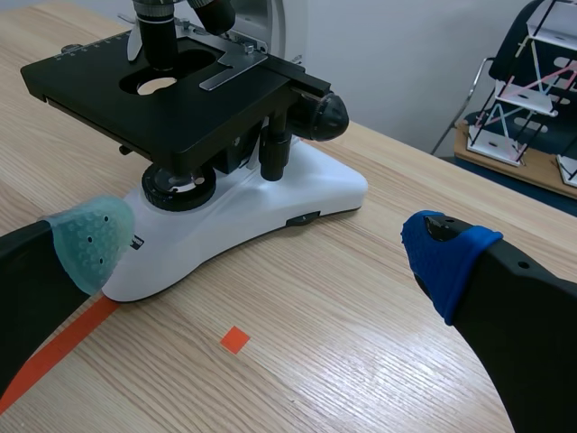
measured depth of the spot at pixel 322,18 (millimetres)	1223
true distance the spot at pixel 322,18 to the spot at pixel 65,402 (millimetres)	1297
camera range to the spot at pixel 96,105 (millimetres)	206
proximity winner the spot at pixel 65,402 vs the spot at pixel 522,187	spot at pixel 65,402
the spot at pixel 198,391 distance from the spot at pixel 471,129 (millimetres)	1155
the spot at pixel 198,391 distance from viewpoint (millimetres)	278
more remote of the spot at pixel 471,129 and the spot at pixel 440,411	spot at pixel 471,129
